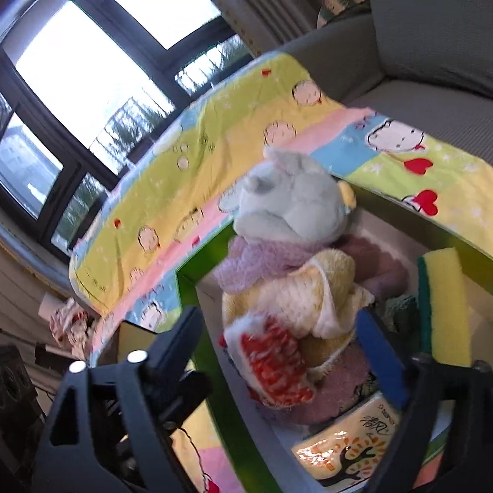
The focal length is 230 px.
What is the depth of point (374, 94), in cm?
45.8
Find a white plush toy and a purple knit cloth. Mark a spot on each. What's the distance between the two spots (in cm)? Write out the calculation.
White plush toy: at (291, 201), depth ≈ 18.9 cm
Purple knit cloth: at (249, 262), depth ≈ 19.2 cm
Difference in the image plane ≈ 6.1 cm
Depth difference = 19.2 - 18.9 = 0.3 cm
Total distance = √(difference in the image plane² + depth difference²) = √(6.1² + 0.3²) = 6.1 cm
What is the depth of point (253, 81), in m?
0.455
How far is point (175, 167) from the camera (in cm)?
52.0
